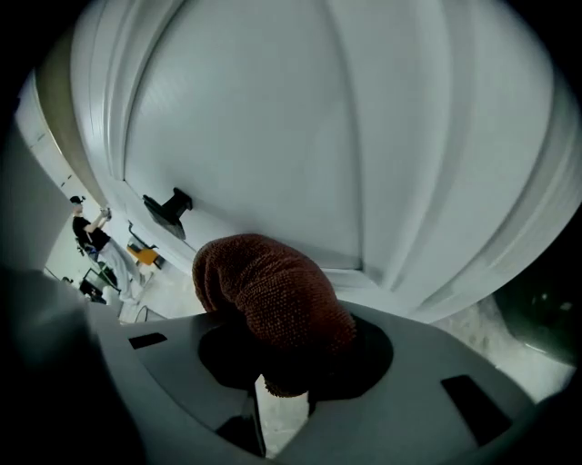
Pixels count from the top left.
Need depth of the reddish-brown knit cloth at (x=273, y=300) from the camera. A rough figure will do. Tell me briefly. Approximately 8 centimetres.
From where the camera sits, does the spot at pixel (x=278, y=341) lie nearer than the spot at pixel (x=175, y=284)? Yes.
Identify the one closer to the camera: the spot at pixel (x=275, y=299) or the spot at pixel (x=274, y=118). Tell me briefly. The spot at pixel (x=274, y=118) is closer to the camera.
